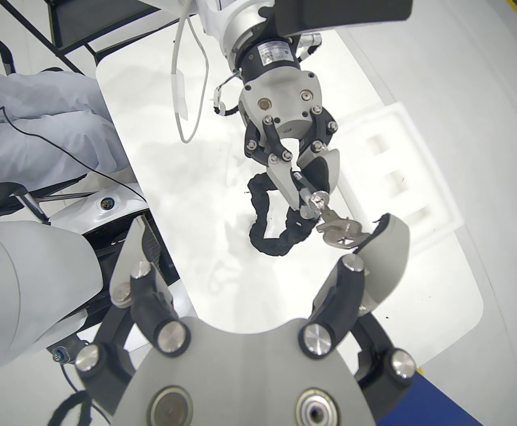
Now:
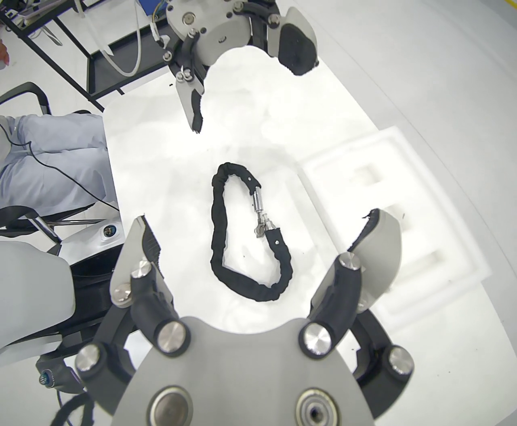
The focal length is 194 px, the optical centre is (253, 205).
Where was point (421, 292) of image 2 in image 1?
[413, 238]
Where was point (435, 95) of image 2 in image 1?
[414, 67]
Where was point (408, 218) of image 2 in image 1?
[406, 182]
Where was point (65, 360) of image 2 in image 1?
[80, 334]
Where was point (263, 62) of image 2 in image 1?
hidden
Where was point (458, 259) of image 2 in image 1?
[440, 213]
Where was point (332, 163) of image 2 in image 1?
[348, 133]
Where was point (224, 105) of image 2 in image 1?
hidden
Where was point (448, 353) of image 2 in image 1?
[428, 283]
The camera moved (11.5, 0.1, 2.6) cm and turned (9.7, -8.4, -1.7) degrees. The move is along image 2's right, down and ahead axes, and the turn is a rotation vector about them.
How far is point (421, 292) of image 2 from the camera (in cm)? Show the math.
In image 1: (413, 238)
Lens distortion: too large to triangulate
Depth ~ 28.7 cm
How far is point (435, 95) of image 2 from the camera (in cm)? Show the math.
In image 1: (414, 67)
Lens distortion: too large to triangulate
Depth ~ 104.8 cm
